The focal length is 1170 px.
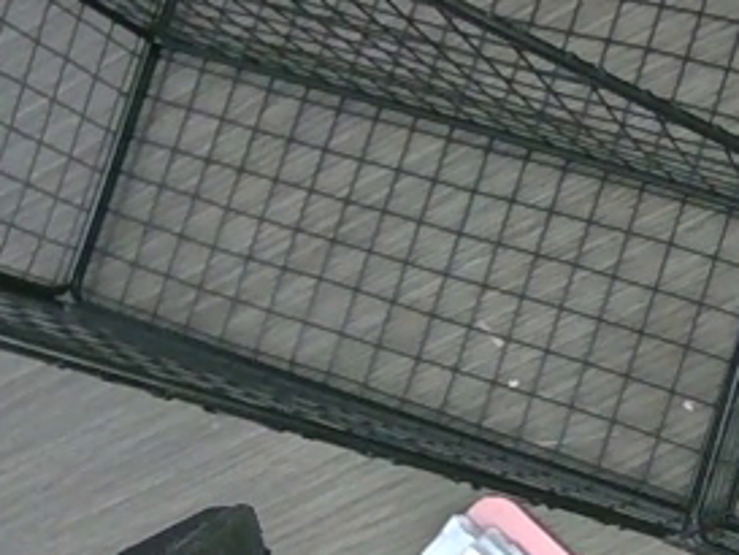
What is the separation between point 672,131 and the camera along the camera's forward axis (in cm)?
35.8

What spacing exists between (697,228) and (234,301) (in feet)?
0.520

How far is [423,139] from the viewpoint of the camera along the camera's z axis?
0.395 meters

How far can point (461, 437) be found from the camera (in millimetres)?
363

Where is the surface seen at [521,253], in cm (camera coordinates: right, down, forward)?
(4.9, -0.8, 37.3)

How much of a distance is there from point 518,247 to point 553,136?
37 mm

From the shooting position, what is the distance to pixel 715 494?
323mm

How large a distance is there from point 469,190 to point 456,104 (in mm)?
29

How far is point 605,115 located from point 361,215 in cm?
8.8

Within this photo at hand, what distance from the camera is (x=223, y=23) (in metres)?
0.435

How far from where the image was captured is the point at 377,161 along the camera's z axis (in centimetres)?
40.0

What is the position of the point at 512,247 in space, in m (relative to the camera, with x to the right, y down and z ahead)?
(0.046, -0.009, 0.374)

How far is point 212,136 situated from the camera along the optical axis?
0.430 meters

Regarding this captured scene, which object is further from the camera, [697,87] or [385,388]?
[385,388]

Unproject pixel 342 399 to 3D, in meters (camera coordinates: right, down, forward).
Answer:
(-0.007, 0.039, 0.377)

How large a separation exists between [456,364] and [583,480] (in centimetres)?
5.9

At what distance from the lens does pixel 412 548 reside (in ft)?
1.212

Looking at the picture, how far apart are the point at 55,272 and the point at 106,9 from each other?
0.302 ft

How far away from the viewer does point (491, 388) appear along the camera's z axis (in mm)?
368
